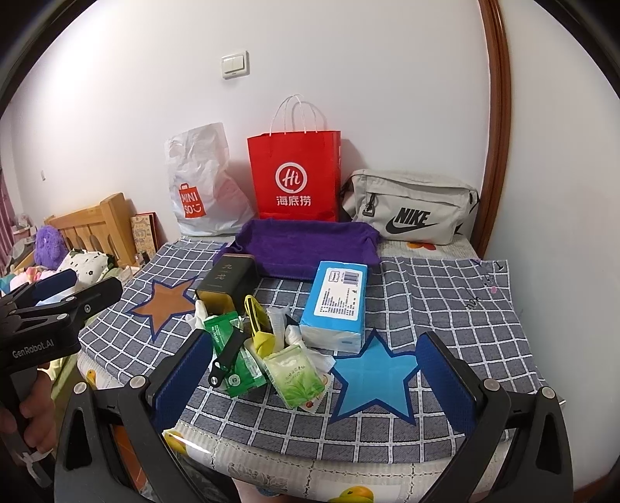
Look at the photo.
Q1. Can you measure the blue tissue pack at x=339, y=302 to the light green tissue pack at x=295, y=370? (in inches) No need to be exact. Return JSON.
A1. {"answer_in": 5}

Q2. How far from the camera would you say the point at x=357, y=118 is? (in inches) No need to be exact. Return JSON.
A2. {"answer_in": 23}

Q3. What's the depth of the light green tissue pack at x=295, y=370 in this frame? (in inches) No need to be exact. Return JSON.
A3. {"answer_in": 11}

